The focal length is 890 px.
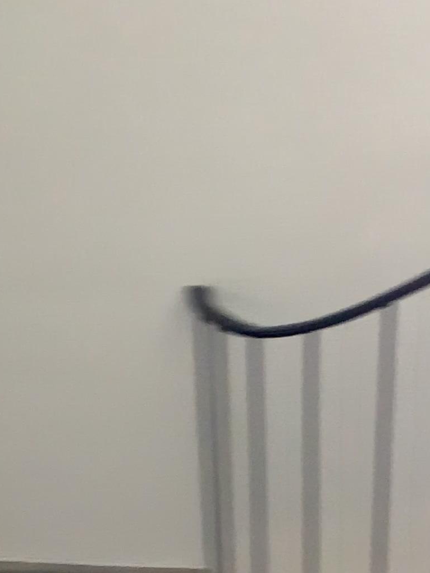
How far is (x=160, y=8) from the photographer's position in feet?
6.51

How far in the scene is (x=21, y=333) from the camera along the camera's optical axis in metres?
2.27

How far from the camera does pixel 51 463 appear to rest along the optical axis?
237 centimetres

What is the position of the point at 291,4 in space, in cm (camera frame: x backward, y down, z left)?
(-195, -60, -16)

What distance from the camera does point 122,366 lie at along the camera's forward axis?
2.27 meters

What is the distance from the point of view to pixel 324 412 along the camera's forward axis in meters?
2.25

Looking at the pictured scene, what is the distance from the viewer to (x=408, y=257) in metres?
2.10

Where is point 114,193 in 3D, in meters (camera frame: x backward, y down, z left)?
(-2.13, -0.22, 0.24)

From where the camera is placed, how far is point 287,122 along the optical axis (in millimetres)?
2032

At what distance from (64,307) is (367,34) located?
3.14 feet

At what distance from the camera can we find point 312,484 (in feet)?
7.56

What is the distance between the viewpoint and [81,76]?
2.05 m

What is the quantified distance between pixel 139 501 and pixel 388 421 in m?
0.70

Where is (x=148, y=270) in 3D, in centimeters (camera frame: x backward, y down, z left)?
(-218, -4, 16)
